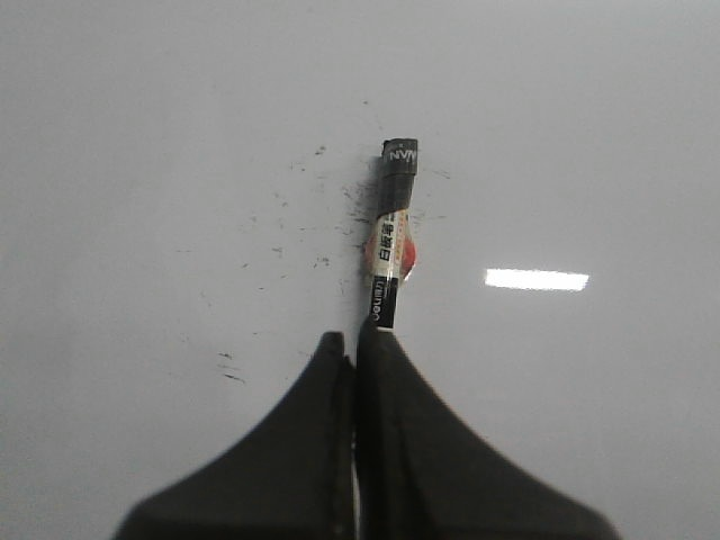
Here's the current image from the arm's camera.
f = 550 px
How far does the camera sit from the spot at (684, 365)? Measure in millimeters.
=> 332 mm
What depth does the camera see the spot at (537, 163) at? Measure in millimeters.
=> 349 mm
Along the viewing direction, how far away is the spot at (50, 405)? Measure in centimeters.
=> 31.9 cm
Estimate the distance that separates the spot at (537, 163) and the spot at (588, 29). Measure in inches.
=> 3.7 in
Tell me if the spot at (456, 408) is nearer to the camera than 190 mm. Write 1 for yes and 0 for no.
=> 0
